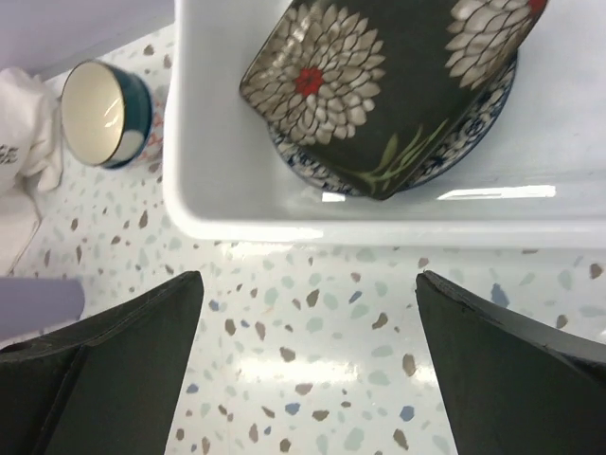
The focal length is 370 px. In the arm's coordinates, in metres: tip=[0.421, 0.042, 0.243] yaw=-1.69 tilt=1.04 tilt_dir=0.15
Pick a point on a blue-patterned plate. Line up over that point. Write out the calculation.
Blue-patterned plate: pixel (480, 118)
Going straight down, the gripper lands at: (404, 274)
Error right in the image ~ 0.071 m
Error up in the image ~ 0.116 m
Image right, in the arm's axes = (cos(yaw), sin(yaw)) = (cos(-1.69), sin(-1.69)) = (-0.119, -0.993)
Image up, in the arm's axes = (-sin(yaw), cos(yaw)) = (0.993, -0.119)
Move = error right * image right + error up * image up = 0.071 * (-0.119, -0.993) + 0.116 * (0.993, -0.119) = (0.107, -0.084) m
Target = tip + move = (0.421, 0.042) + (0.107, -0.084) = (0.528, -0.042) m
Length of the move = sqrt(0.107**2 + (-0.084)**2) = 0.136 m
Lined up already (within 0.02 m)? 0.136 >= 0.02, so no
